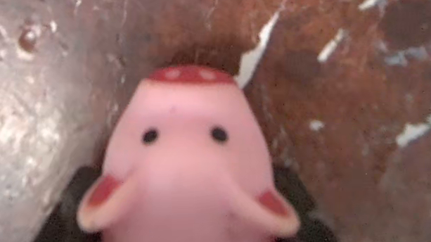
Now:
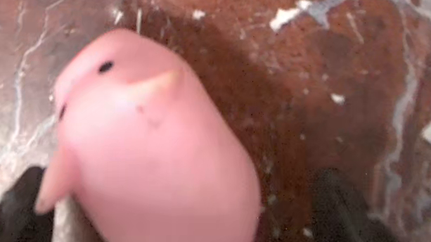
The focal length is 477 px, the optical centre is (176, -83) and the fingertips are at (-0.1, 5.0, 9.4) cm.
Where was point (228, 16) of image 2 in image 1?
[350, 129]
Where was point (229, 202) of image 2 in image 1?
out of view
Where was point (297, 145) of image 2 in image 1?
out of view
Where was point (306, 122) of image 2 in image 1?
out of view
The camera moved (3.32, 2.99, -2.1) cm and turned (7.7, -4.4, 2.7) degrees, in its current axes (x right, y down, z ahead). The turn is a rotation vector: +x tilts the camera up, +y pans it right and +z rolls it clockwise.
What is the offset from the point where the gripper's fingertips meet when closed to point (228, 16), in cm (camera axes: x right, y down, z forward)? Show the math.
Match in image 1: (350, 129)
Lens distortion: small
Without the rotation = (350, 129) rotated by (-7.7, 4.4, -2.7) degrees = (420, 210)
Parallax in y = 210 - 16 = 194 px
Pixels from centre = 210 - (-83) = 293 px
Depth = (focal length * move down - pixels from centre * move ahead) / parallax = (477 * 2.99 - 293 * (-2.1)) / 194 = (1426.23 - (-615.3)) / 194 = 2041.53 / 194 = 10.5 cm
Right of the camera ~ 1.1 cm
Down from the camera ~ 2.0 cm
From the fingertips = (right, down, depth) - fingertips = (1.1, 2.0, 10.5) - (-0.1, 5.0, 9.4) = (1.2, -3.0, 1.1) cm
Between the fingers? no
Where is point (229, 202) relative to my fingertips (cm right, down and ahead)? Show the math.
Match in image 1: out of view, so can't triangulate
Depth ~ 8.6 cm
Right of the camera ~ 1.0 cm
Down from the camera ~ 4.8 cm
From the fingertips = (right, down, depth) - fingertips = (1.0, 4.8, 8.6) - (-0.1, 5.0, 9.4) = (1.1, -0.2, -0.8) cm
Between the fingers? yes
